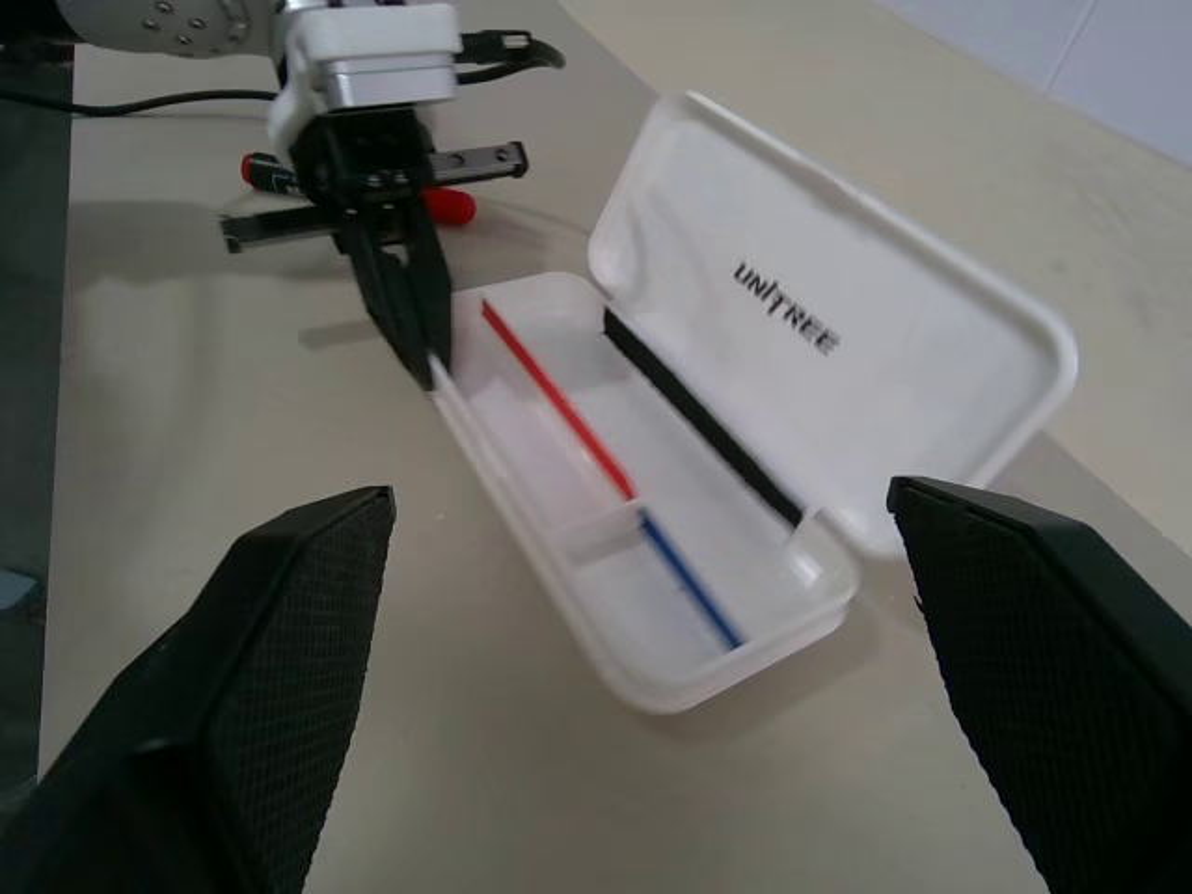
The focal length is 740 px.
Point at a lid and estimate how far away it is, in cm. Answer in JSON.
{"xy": [853, 349], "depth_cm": 24.1}
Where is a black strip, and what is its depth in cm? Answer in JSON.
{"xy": [643, 358], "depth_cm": 32.0}
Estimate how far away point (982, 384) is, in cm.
20.9
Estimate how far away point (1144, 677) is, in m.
0.058
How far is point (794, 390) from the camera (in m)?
0.261
